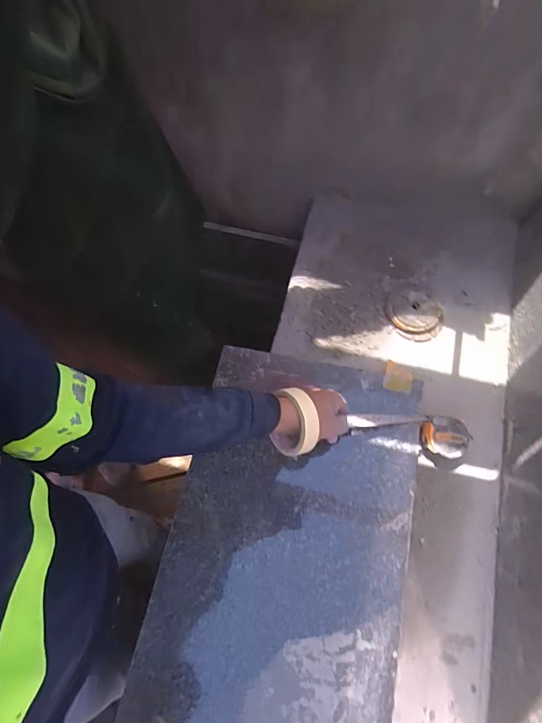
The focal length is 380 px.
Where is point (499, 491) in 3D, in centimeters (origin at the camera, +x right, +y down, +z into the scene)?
(38.4, 21.9, 63.6)

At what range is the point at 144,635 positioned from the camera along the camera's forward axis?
1.881 ft

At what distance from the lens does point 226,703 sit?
53.9 cm

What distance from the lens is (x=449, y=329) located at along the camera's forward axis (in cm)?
74.7

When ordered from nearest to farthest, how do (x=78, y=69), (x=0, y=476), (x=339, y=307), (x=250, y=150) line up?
(x=0, y=476)
(x=78, y=69)
(x=339, y=307)
(x=250, y=150)

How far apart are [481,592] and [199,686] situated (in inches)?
17.59

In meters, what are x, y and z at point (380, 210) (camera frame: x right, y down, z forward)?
(0.239, -0.327, 0.823)

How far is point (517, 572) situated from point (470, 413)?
0.824ft

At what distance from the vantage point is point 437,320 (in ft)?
2.448

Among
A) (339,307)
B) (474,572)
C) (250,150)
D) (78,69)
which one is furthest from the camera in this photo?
(250,150)

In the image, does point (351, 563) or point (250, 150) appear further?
point (250, 150)

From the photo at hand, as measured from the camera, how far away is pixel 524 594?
0.519m

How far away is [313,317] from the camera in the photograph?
2.497 ft

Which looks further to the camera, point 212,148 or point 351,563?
point 212,148

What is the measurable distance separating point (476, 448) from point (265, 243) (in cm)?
71.9

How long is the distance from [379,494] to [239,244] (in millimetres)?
759

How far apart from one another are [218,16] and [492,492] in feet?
2.774

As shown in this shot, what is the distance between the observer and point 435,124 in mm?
668

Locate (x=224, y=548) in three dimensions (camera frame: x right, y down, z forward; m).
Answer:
(-0.075, 0.300, 0.609)

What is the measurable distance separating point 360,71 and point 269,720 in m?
1.001

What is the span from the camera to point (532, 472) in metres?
0.571

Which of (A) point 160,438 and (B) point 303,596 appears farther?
(B) point 303,596

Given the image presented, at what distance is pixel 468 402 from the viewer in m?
0.690
